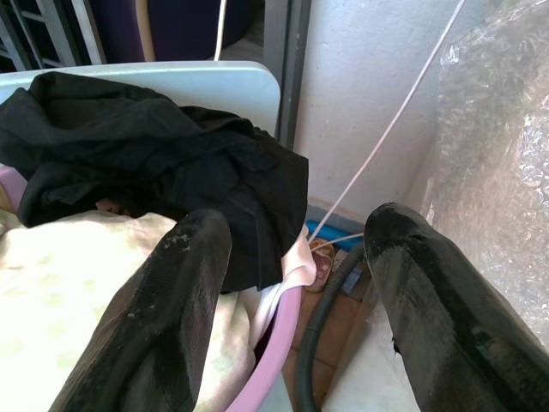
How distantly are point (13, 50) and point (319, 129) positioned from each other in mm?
955

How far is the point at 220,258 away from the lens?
0.313 feet

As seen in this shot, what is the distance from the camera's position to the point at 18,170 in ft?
1.040

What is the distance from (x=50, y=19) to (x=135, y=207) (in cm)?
99.1

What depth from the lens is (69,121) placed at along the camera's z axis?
296mm

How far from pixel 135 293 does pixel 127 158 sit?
24.9 centimetres

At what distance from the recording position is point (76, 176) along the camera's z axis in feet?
0.945

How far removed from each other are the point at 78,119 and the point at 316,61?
0.599m

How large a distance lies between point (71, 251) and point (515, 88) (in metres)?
0.305

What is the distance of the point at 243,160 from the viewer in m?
0.286

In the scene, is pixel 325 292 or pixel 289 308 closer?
pixel 289 308

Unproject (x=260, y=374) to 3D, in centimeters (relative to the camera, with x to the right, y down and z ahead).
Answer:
(-1.2, 10.7, 22.1)

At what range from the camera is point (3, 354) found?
0.214 m

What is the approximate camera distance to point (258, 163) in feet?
0.950

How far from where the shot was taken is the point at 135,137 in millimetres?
270

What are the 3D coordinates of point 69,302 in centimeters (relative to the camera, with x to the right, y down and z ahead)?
(-14.5, 6.7, 24.0)

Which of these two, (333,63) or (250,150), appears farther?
(333,63)

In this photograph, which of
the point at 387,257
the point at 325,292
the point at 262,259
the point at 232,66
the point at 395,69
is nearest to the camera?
the point at 387,257

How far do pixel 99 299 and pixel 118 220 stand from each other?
0.065 meters

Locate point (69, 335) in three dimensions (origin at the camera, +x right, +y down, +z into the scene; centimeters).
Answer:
(-13.5, 8.4, 22.4)

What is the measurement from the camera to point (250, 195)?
273 millimetres

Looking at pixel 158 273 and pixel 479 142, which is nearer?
pixel 158 273

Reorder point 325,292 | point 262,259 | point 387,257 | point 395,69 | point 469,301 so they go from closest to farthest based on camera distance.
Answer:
1. point 469,301
2. point 387,257
3. point 262,259
4. point 395,69
5. point 325,292
